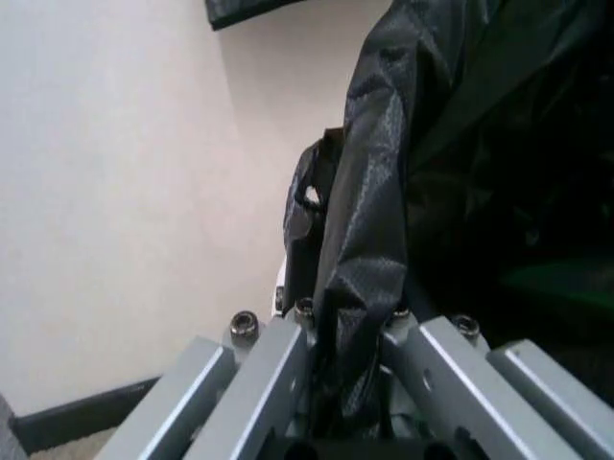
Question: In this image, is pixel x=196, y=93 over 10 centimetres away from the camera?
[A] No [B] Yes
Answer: [B] Yes

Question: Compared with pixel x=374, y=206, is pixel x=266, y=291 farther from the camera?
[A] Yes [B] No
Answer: [A] Yes

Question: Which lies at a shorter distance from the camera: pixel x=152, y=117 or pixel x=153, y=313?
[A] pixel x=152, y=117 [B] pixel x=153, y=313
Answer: [A] pixel x=152, y=117

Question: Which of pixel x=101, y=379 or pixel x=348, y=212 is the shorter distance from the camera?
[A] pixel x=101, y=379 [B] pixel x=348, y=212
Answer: [B] pixel x=348, y=212

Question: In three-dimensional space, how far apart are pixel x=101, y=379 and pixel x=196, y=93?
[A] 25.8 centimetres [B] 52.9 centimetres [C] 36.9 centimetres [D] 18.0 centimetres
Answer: [C] 36.9 centimetres

